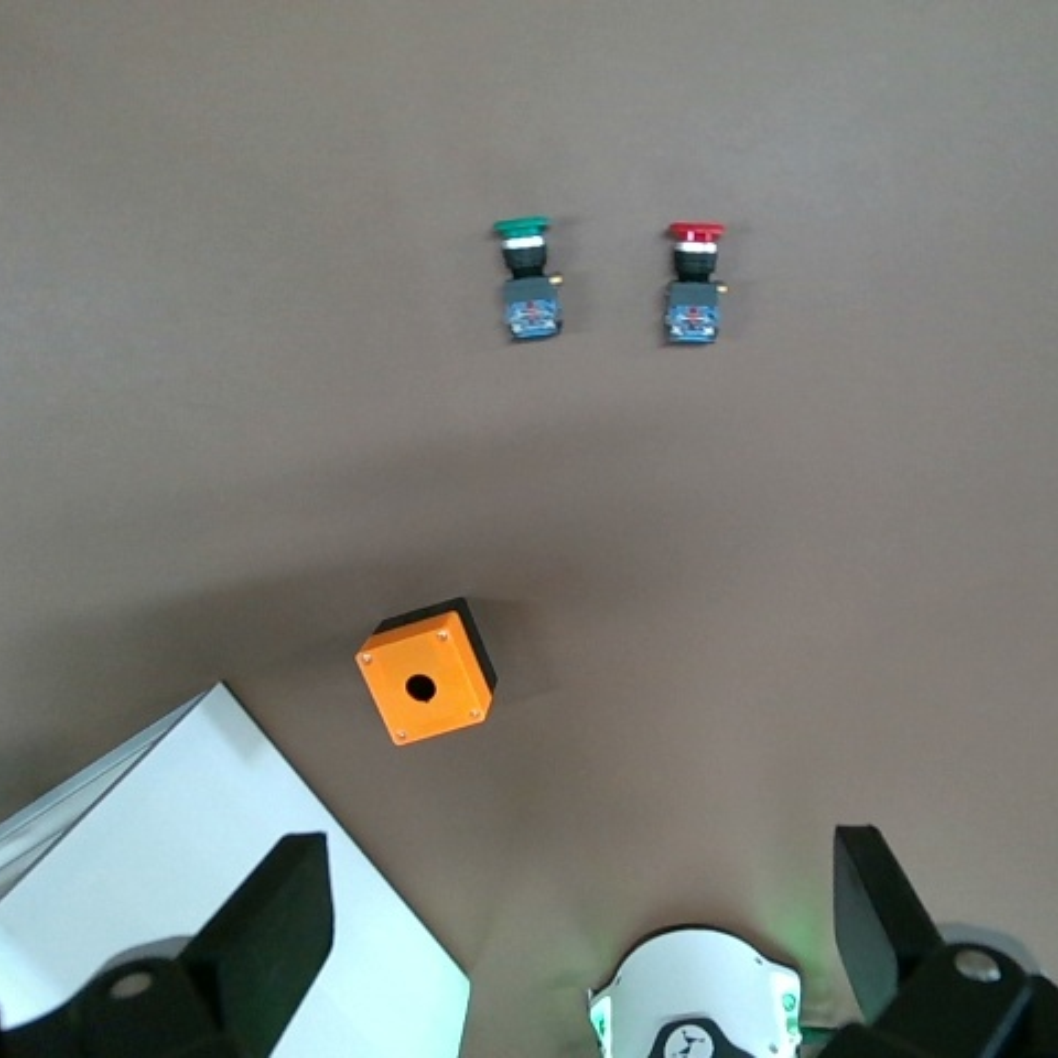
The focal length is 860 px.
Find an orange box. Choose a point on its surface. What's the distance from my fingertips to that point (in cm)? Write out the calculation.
Where the fingertips would meet: at (583, 843), depth ≈ 16.4 cm
Orange box: at (426, 666), depth ≈ 60.8 cm
Forward = object depth − fingertip depth = 60.8 − 16.4 = 44.4 cm
Right of the fingertips ≈ -14.1 cm
Down from the fingertips ≈ 3.6 cm
Straight-line distance = √(forward² + right² + down²) = √(44.4² + (-14.1)² + 3.6²) = 46.7 cm
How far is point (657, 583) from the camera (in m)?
0.655
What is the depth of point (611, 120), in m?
0.564
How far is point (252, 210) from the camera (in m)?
0.580
